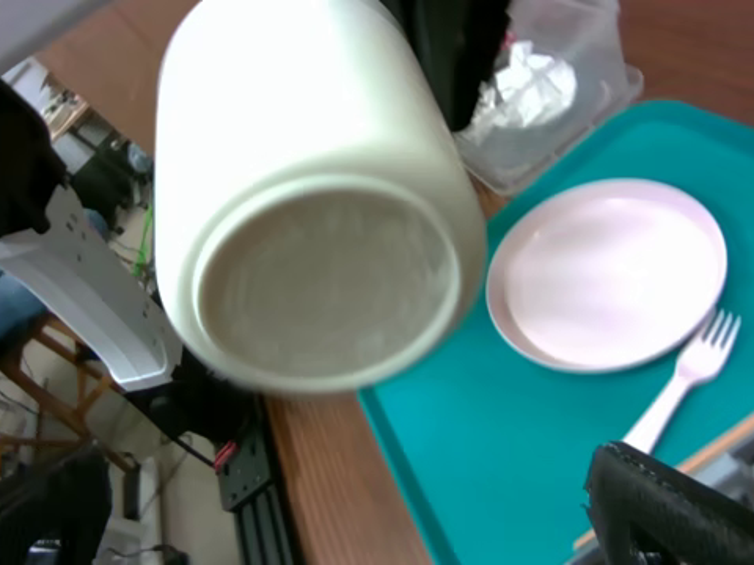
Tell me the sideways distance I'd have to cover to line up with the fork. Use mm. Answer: right: 247
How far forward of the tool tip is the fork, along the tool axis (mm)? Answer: 229
